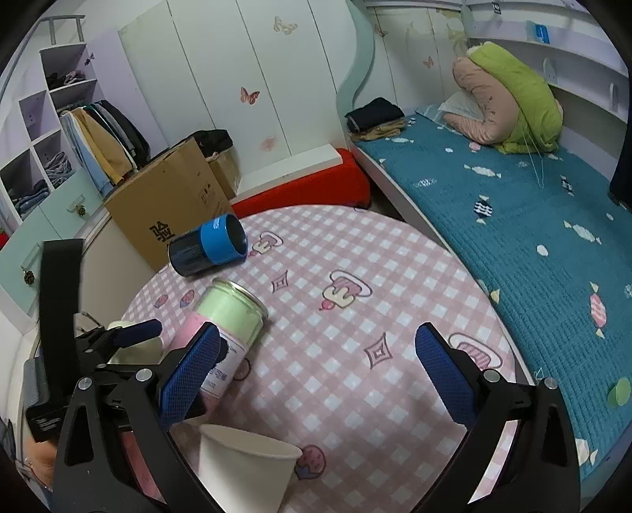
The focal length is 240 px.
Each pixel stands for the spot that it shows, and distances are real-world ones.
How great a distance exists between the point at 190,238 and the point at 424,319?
30.6 centimetres

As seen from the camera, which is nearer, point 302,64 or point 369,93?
point 302,64

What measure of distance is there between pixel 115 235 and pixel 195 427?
1.083 metres

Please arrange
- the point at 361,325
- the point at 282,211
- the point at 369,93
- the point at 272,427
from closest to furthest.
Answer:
the point at 272,427 → the point at 361,325 → the point at 282,211 → the point at 369,93

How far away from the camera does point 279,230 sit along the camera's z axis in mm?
365

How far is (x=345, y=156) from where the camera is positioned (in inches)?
54.48

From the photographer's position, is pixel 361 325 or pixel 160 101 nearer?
pixel 361 325

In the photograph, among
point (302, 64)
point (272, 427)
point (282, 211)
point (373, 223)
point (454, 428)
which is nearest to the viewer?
point (454, 428)

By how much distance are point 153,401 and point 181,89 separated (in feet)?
5.468

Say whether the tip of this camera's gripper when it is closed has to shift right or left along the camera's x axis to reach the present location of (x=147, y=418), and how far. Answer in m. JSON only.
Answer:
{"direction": "left", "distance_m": 0.048}

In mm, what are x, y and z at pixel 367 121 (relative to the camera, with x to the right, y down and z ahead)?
(290, -748, 1178)

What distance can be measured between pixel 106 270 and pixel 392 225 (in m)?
1.090

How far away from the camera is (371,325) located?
0.699 feet

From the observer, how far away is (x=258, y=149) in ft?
4.749

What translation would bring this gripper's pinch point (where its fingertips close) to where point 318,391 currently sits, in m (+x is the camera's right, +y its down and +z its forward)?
(0.002, 0.076, 0.054)

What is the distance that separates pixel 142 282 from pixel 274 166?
3.419 ft

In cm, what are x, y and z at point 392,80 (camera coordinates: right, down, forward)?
(50.6, -115.1, 123.0)

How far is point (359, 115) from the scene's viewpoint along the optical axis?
1194 mm

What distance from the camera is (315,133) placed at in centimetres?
144.1

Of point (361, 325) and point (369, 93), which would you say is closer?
point (361, 325)

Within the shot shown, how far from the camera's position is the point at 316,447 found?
14.7 centimetres

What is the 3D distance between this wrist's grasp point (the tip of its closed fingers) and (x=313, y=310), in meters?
0.117

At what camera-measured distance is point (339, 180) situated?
130.8cm

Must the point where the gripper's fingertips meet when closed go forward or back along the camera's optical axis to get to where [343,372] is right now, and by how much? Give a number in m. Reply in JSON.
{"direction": "forward", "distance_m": 0.060}

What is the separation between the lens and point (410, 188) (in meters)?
0.836

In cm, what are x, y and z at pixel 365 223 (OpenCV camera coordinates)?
(6.6, -4.3, 31.6)
